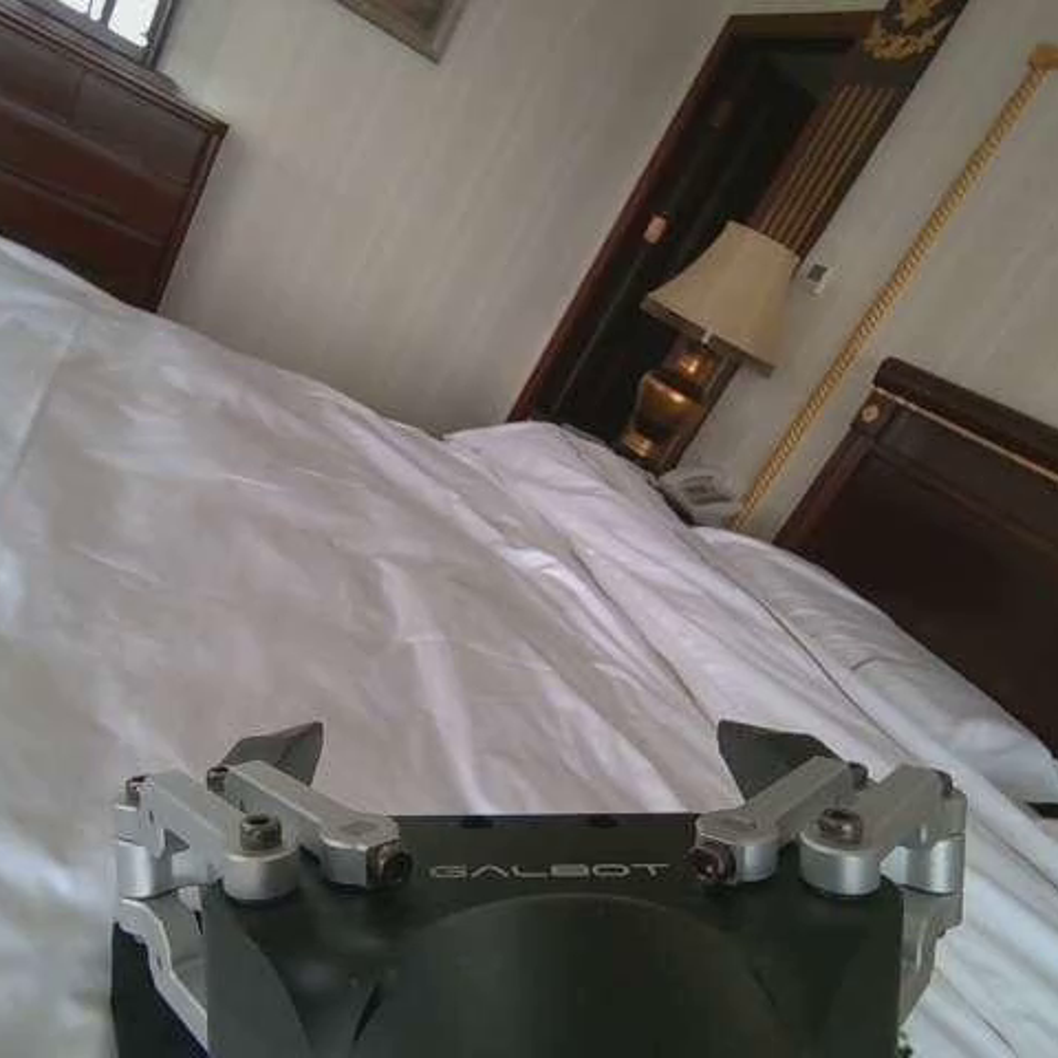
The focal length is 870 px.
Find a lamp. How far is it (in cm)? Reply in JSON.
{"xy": [708, 309], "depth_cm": 237.0}
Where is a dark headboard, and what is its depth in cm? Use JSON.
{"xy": [1023, 554], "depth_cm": 177.7}
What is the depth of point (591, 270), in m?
3.65
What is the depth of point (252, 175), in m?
3.11
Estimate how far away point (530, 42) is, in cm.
319.0
